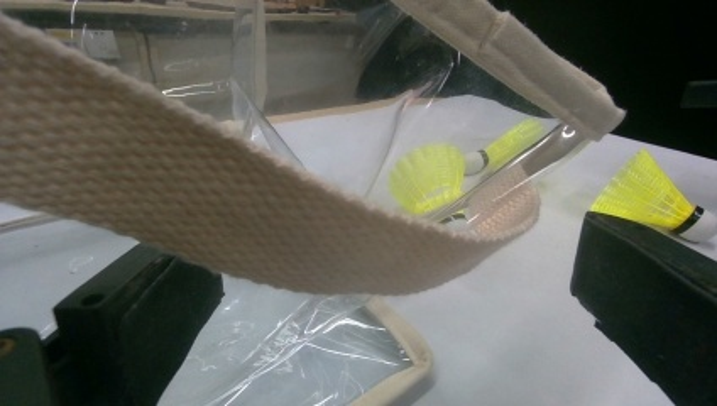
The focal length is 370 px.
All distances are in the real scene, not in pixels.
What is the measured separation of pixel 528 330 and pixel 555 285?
0.053 metres

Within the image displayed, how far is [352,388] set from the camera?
158 millimetres

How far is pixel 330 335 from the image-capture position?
7.13 inches

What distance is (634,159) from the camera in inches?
11.66

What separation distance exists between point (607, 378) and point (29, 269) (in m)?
0.318

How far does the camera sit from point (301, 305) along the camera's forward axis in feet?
0.633

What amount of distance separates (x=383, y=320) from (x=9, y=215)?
0.267 meters

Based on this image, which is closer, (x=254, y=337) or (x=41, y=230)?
(x=254, y=337)

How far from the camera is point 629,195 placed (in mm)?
296

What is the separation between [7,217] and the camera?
25.1 cm

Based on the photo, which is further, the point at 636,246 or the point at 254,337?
the point at 254,337

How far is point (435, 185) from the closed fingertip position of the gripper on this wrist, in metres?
0.179

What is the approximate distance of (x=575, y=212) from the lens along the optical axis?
1.076 feet

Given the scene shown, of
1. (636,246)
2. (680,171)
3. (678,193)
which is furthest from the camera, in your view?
(680,171)

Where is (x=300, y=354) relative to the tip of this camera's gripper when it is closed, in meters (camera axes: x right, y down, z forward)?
(-0.037, 0.063, 0.058)

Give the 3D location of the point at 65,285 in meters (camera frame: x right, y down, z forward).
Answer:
(-0.164, 0.046, 0.203)

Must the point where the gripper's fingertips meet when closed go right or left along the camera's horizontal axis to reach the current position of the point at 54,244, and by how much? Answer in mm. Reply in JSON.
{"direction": "left", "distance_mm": 202}

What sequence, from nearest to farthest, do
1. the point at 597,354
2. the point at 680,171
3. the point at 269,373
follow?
the point at 269,373, the point at 597,354, the point at 680,171

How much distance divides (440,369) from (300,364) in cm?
6.7

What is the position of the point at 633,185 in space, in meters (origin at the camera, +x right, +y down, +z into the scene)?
(0.220, -0.015, 0.292)

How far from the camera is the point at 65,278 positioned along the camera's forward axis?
0.208 m

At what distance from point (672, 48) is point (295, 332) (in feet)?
2.657

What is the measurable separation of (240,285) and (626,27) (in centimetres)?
81.6

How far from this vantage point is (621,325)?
0.242ft

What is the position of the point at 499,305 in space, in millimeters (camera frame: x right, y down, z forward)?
(84, 61, 218)

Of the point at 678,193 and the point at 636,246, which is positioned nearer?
the point at 636,246

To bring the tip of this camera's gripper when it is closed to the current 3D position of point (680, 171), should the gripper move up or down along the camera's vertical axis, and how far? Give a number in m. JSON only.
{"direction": "up", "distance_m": 0.045}
